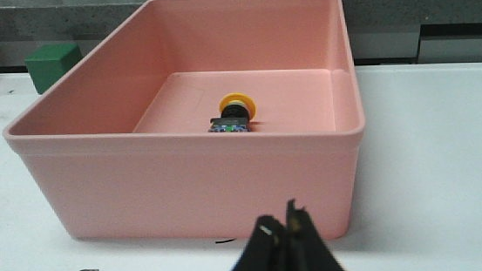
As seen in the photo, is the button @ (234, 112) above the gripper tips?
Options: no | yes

yes

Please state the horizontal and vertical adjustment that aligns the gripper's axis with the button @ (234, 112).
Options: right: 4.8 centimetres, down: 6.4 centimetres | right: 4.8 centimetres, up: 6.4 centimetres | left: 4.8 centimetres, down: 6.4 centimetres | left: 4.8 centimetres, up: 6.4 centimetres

left: 4.8 centimetres, down: 6.4 centimetres

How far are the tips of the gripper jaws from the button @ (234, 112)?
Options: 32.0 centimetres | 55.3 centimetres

32.0 centimetres

